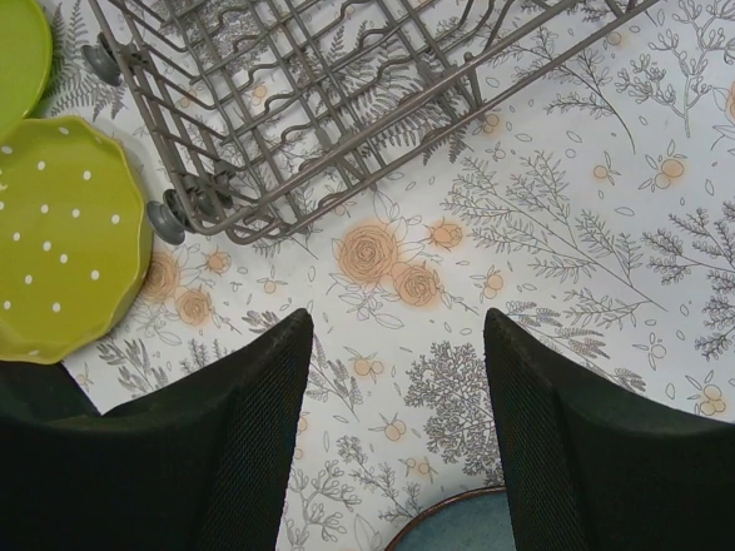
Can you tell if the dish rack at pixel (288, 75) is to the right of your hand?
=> no
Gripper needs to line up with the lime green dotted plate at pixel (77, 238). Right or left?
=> left
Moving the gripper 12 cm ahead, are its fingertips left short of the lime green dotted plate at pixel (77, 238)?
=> yes
